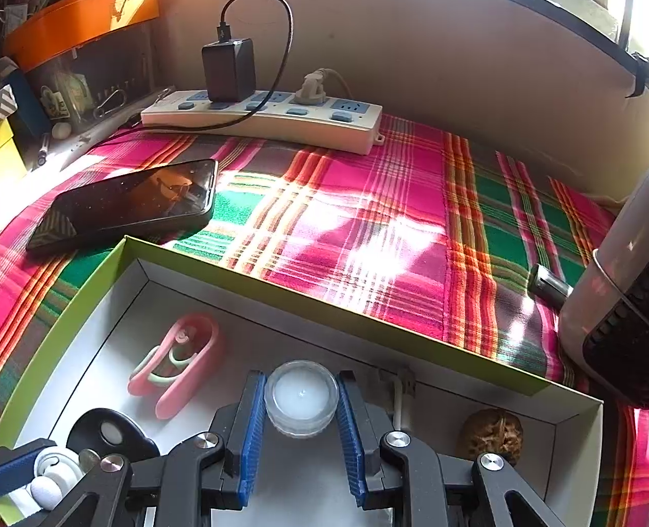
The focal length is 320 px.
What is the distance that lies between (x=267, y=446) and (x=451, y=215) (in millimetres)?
194

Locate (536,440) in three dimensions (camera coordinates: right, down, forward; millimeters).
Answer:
(107, 81, 110)

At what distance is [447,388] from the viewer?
0.402ft

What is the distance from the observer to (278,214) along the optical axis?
7.84 inches

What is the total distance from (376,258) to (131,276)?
135 mm

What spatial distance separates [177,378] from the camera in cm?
10.6

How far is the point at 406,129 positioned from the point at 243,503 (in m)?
0.35

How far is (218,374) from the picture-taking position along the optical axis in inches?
4.98

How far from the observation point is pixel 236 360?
131mm

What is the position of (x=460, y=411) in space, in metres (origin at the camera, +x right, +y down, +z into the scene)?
(0.063, 0.064, 0.120)

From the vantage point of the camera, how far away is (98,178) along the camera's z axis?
0.771 ft

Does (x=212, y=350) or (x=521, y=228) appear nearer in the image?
(x=212, y=350)

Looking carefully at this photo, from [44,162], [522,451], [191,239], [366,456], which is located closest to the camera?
[366,456]

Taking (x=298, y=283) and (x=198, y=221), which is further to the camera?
(x=198, y=221)

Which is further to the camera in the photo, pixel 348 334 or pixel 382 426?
pixel 348 334

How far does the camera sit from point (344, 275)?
0.17 m

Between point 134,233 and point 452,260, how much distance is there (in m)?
0.20

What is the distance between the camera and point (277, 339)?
139 millimetres

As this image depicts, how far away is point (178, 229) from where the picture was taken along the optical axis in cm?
18.5

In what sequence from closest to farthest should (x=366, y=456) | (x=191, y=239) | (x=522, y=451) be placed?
(x=366, y=456) < (x=522, y=451) < (x=191, y=239)

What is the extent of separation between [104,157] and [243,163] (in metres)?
0.17

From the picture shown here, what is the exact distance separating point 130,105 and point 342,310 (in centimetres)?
48.4

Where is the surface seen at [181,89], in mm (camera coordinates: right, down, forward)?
(-237, -312, 444)
